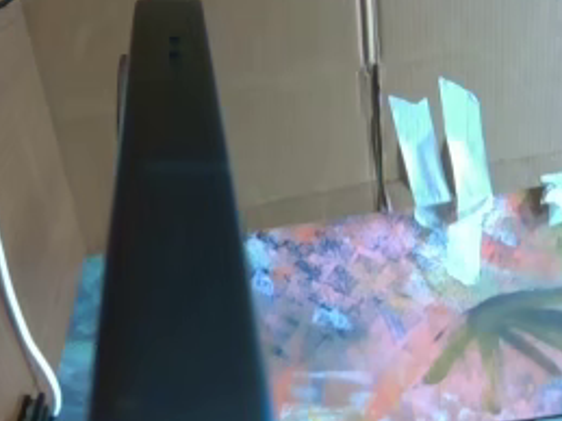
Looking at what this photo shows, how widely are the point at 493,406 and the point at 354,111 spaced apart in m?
0.610

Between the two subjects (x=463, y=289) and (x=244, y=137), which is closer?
(x=244, y=137)

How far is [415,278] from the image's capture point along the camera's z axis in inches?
45.00

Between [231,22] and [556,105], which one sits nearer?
[231,22]

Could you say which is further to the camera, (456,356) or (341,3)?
(456,356)

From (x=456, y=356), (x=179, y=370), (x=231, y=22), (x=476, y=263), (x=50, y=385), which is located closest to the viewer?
(x=179, y=370)

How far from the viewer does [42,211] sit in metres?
0.795

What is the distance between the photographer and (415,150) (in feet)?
3.426

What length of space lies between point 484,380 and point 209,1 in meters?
0.787

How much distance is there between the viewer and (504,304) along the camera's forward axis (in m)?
1.187

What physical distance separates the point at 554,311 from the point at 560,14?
1.569ft

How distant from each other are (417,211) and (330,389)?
34.8cm

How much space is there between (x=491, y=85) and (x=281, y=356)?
52.2cm

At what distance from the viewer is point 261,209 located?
104.5 centimetres

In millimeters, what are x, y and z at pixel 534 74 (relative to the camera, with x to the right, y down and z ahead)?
(337, -183, 1019)

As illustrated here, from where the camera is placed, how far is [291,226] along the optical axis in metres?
1.067

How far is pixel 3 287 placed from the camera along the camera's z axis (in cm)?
61.1

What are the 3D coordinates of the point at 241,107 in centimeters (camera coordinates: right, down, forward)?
(-5.7, -14.1, 97.4)

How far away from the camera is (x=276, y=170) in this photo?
1.023 meters

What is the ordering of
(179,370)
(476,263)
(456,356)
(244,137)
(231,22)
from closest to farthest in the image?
(179,370) → (231,22) → (244,137) → (476,263) → (456,356)

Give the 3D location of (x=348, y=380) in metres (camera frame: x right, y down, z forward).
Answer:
(0.108, 0.287, 1.212)

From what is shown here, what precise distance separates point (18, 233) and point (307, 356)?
615 millimetres

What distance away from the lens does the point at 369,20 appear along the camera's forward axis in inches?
37.48
